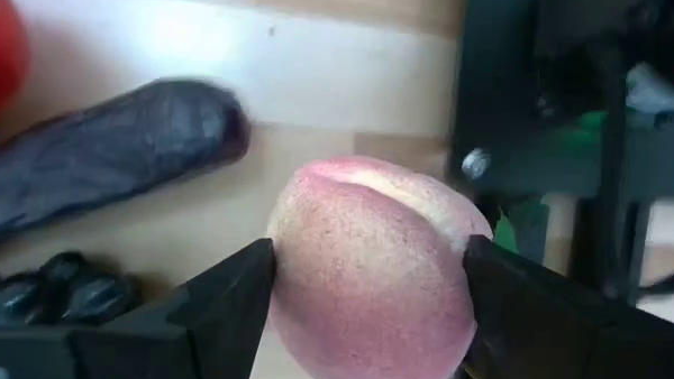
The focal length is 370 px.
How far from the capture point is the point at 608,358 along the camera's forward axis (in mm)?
55

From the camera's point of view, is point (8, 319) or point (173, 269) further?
point (173, 269)

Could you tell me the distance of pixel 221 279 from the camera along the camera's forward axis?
77 mm

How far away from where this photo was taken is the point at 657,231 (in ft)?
0.498

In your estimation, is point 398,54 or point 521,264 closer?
point 521,264

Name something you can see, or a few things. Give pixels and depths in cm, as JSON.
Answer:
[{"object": "peach", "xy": [376, 268], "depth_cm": 9.4}]

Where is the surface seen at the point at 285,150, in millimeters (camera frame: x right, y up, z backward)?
(-19, 15, -140)

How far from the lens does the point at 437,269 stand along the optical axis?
9.3cm

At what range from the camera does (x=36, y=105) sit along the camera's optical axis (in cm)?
12.5

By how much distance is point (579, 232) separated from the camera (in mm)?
146

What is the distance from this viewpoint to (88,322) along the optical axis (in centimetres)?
10.9

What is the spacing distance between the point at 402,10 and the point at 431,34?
14 millimetres

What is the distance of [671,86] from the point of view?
0.396ft

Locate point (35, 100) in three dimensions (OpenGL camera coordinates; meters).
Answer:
(-0.105, 0.031, -0.125)

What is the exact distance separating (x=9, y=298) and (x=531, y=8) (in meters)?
0.187

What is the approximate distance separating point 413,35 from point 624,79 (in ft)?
0.240

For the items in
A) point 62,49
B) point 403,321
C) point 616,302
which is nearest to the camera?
point 616,302

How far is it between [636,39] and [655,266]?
0.327ft
